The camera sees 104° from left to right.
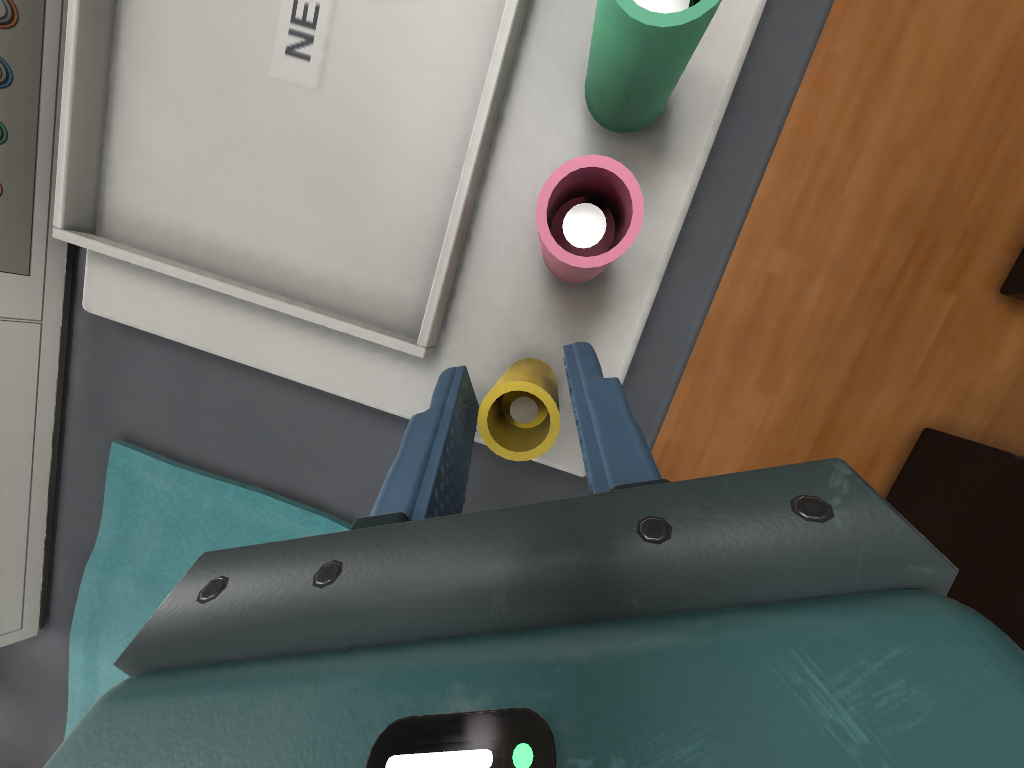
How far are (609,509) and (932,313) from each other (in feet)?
4.055

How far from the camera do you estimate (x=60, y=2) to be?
7.17 inches

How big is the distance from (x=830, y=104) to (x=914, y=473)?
0.825m

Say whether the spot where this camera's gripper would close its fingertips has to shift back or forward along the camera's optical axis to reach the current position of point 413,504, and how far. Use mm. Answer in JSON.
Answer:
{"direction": "back", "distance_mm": 62}

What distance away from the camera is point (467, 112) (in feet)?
0.550

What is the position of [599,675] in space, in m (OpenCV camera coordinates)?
(0.009, 0.031, 0.042)

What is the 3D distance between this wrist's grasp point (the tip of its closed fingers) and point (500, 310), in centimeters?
4.2

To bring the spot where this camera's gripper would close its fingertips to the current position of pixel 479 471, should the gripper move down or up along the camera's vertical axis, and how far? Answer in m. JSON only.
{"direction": "down", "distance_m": 0.050}

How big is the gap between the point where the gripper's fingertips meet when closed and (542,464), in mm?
74

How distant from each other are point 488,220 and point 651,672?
0.169 metres

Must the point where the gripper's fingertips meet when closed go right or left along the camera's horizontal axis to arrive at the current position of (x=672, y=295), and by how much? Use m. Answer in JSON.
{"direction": "right", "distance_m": 0.073}

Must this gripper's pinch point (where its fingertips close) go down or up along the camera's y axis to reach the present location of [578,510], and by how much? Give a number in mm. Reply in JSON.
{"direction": "down", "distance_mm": 22}

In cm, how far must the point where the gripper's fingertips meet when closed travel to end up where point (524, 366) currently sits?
0.6

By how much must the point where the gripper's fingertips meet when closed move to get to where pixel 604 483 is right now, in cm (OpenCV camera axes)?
(1.7, 2.3, -6.9)

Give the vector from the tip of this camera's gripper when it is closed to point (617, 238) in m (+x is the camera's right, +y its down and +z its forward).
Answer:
(0.033, -0.046, -0.019)

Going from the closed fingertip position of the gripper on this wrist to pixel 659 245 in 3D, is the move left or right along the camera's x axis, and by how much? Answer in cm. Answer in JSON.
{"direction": "right", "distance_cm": 6.0}

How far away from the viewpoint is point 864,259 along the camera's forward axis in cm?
87.3

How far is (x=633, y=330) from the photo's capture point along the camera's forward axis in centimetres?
17.6

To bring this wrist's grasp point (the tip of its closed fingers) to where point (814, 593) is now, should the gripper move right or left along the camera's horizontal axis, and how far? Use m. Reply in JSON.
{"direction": "right", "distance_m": 0.032}

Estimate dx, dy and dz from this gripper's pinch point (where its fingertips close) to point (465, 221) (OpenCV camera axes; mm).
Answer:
(-22, -66, 16)
